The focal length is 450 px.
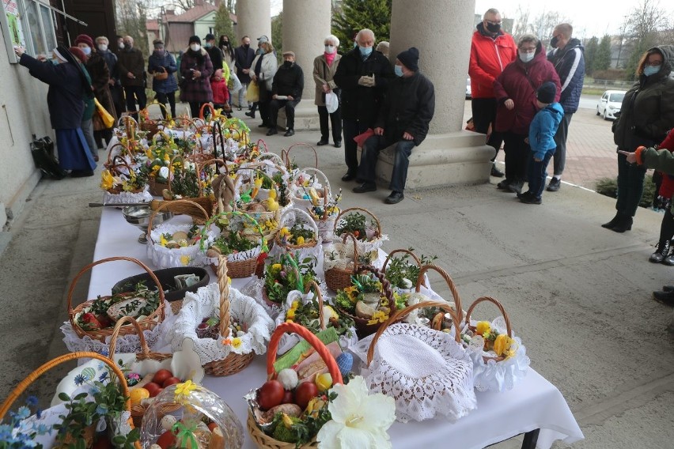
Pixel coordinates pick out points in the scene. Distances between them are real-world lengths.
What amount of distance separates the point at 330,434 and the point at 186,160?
3101 mm

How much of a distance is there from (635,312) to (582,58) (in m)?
3.42

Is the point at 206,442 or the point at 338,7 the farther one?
the point at 338,7

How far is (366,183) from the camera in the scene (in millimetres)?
5609

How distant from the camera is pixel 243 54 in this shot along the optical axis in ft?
35.4

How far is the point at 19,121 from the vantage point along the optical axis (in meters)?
5.54

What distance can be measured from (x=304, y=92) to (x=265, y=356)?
8363 millimetres

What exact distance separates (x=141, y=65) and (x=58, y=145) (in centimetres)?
415

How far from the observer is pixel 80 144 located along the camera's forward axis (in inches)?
235

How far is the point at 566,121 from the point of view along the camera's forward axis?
543 centimetres

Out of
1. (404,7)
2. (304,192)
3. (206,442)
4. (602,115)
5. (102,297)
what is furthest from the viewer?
(602,115)

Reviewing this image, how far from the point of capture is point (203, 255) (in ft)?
7.49

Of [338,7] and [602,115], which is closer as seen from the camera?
[602,115]

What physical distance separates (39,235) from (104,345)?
11.1 feet

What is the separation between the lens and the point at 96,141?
783 centimetres

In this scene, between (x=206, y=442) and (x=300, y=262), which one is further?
(x=300, y=262)

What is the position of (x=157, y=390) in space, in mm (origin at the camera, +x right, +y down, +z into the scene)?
(-545, 504, 1354)

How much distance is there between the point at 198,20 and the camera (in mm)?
38688

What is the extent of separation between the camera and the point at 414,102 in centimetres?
505

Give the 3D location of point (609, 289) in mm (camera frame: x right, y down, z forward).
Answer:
(2097, 502, 3443)

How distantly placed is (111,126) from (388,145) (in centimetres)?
450

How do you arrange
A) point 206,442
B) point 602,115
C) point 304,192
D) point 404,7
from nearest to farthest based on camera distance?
point 206,442 → point 304,192 → point 404,7 → point 602,115

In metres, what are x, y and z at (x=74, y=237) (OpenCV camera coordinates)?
(-2.48, 0.12, 4.24)
